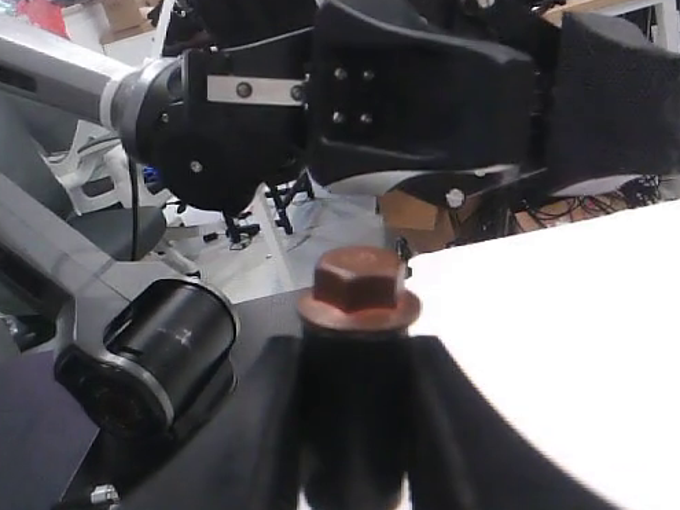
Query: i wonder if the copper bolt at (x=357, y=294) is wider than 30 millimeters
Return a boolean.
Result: false
